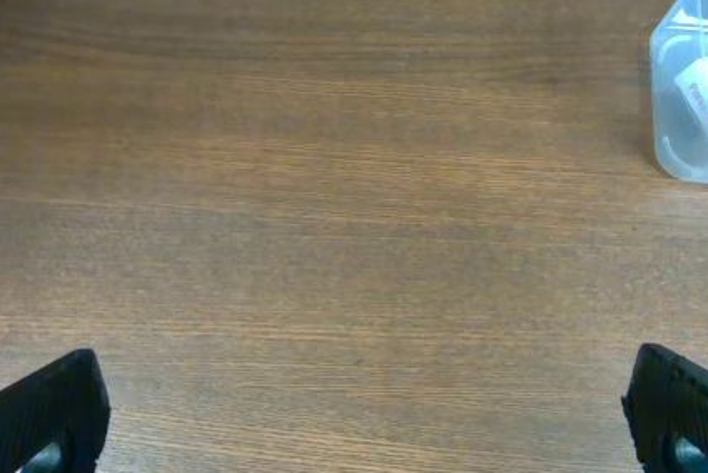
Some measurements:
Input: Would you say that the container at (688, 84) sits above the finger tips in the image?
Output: Yes
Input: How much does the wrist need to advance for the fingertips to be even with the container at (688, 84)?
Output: 0.237 m
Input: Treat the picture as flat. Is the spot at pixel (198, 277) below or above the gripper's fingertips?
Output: Above
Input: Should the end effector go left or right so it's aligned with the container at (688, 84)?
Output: Right
